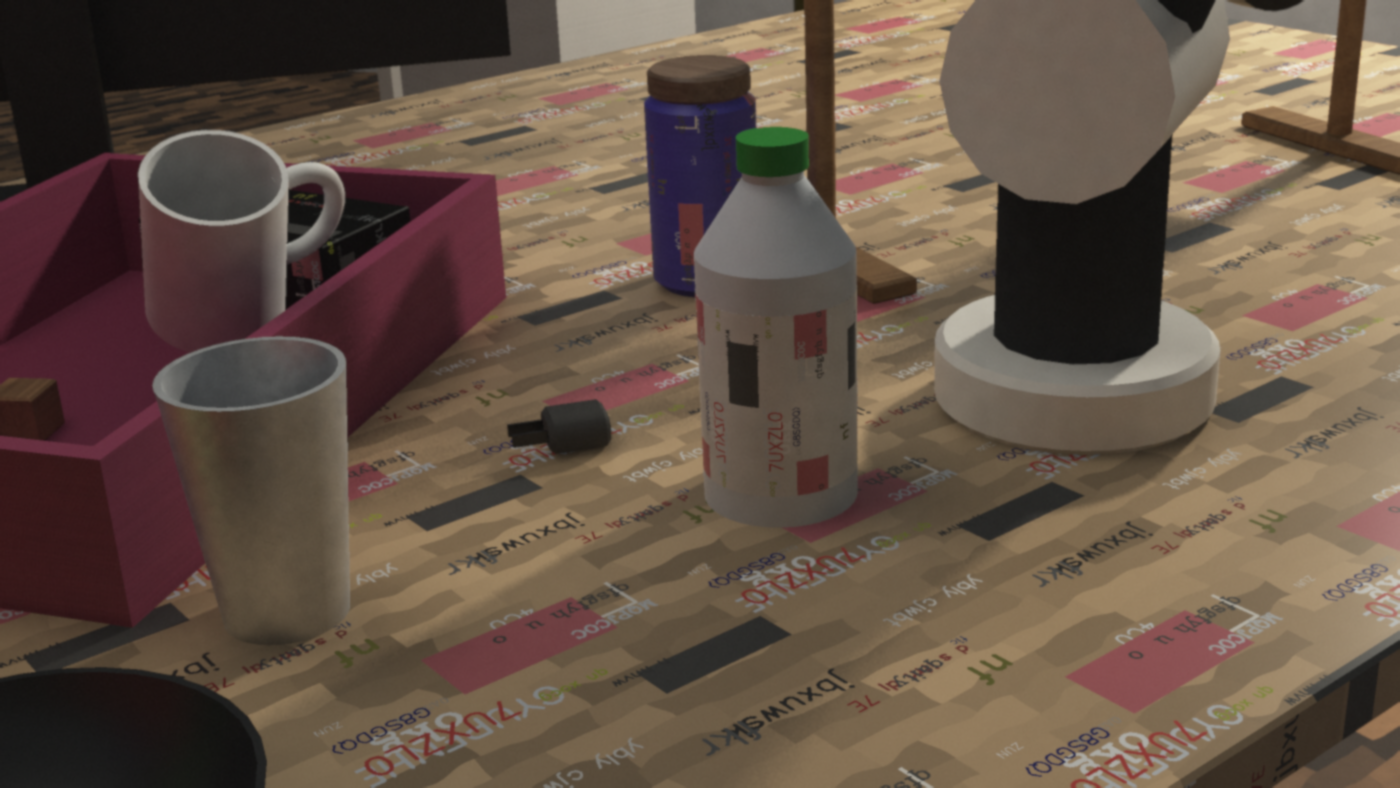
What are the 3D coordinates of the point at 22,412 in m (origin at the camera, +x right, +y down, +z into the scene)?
(-0.329, 0.009, 0.869)

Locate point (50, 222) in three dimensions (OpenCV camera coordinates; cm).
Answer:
(-37.6, -9.9, 103.5)

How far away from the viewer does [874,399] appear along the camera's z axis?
89.4 centimetres

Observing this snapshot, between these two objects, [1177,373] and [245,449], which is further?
[1177,373]

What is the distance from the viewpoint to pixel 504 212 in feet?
3.93

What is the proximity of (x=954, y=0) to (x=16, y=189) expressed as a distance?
3.029 ft

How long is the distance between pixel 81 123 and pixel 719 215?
583 mm

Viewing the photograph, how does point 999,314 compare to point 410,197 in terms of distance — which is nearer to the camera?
point 999,314

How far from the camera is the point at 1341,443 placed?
82.7 centimetres

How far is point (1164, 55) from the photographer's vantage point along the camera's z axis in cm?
74.5

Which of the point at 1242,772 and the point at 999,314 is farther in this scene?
the point at 999,314

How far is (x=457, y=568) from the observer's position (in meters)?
0.75

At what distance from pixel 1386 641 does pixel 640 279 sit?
51.8 cm

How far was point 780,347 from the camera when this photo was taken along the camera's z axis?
74.0 cm

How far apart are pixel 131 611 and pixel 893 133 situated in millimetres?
775

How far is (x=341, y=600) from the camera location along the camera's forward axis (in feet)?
2.34

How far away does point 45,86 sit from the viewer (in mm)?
1142
